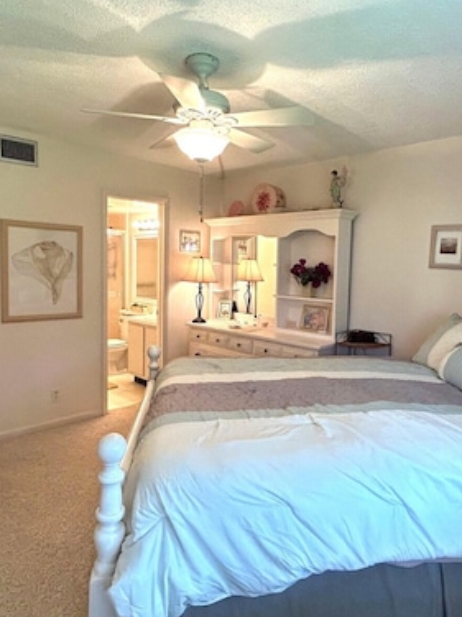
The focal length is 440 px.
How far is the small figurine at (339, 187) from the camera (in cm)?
382.2
